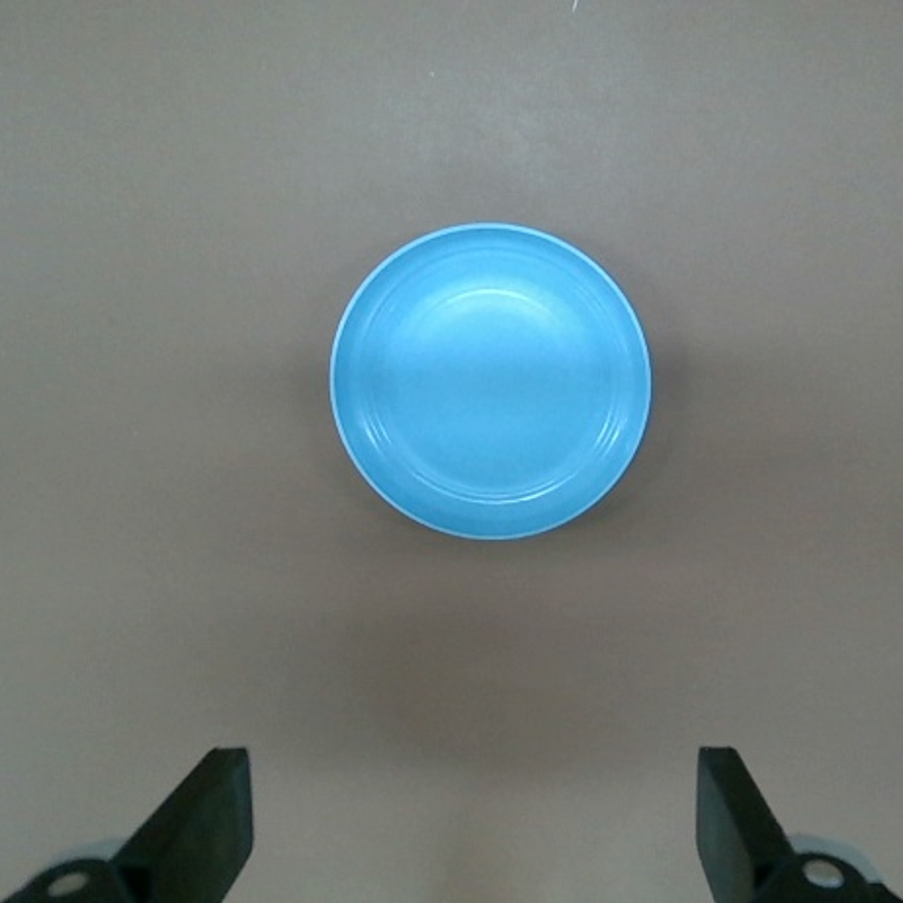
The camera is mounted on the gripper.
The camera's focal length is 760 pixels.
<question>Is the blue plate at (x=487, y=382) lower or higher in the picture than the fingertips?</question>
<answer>higher</answer>
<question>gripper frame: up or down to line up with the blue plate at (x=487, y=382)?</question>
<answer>up</answer>
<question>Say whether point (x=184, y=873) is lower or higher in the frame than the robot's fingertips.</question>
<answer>lower</answer>
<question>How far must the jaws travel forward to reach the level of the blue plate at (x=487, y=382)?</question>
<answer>33.2 cm</answer>
